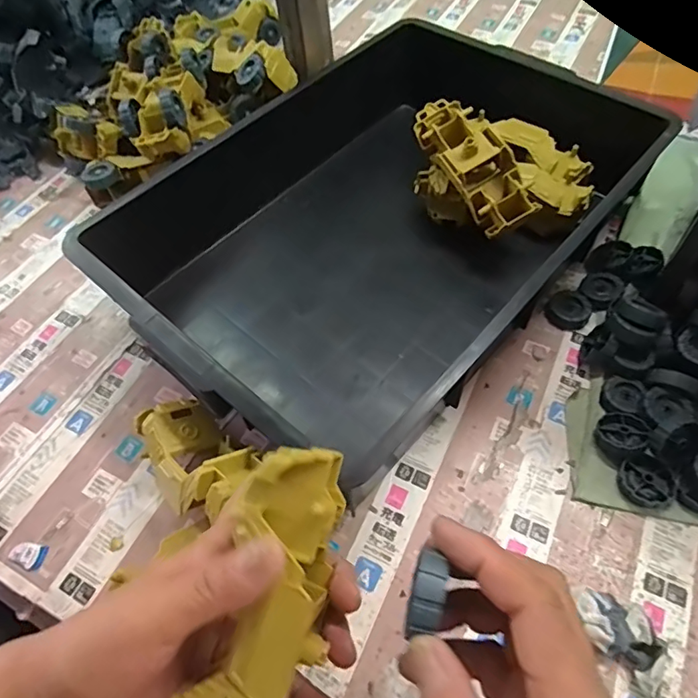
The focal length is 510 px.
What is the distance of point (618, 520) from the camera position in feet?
1.278

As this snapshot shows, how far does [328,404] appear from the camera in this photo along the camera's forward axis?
45.4 cm

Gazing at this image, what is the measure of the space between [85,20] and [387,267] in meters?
0.726

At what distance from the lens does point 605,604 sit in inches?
13.77

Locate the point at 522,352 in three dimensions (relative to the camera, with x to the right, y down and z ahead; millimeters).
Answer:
(161, 3, 476)

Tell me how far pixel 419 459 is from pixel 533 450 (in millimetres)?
94

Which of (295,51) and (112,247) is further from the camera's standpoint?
(295,51)

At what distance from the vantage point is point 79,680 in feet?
0.690

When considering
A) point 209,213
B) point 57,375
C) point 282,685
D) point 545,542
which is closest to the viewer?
point 282,685

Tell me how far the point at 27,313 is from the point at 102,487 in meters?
0.233

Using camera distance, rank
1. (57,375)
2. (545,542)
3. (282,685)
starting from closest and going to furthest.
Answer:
(282,685) → (545,542) → (57,375)

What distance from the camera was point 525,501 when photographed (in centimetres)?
40.2

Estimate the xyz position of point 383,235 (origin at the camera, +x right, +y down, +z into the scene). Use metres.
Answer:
(0.038, -0.127, 0.569)

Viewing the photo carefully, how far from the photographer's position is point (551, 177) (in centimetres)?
52.3

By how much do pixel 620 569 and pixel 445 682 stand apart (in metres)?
0.239

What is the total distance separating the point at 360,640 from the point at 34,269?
522 mm

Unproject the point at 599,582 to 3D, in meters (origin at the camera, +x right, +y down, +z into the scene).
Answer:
(0.178, 0.166, 0.365)

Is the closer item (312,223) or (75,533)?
(75,533)

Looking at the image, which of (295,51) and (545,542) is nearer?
(545,542)

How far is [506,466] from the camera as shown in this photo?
1.369ft

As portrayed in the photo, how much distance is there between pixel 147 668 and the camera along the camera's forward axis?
21.4 cm

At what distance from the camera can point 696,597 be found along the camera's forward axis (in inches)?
14.16

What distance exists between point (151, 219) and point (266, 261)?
0.421 ft
